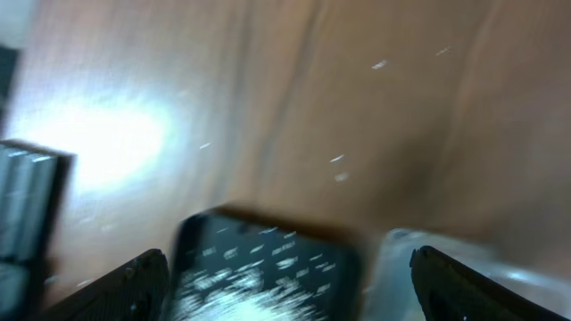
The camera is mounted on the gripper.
1. Depth of the spot at pixel (x=142, y=241) from the viewer? No need to be exact.
About 12 in
2. Depth of the spot at pixel (x=409, y=228) from the viewer? No need to be exact.
About 13 in
3. Depth of the spot at pixel (x=484, y=223) from the viewer? No need to be exact.
About 14 in
4. Depth of the spot at pixel (x=344, y=175) from the viewer? No need to be exact.
About 13 in
5. Depth of the spot at pixel (x=459, y=65) from the viewer? No need to be exact.
About 13 in
